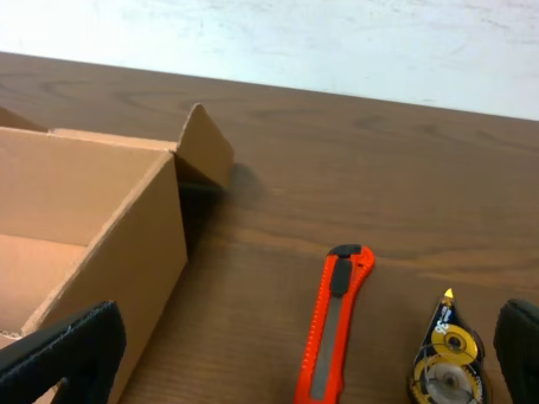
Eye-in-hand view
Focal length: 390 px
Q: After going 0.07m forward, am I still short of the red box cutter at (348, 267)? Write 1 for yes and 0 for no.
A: 1
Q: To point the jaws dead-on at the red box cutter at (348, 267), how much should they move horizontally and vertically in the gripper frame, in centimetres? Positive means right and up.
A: (3.1, -10.5)
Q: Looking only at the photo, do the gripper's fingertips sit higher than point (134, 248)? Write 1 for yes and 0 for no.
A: 0
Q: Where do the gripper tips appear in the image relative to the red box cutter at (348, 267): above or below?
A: below
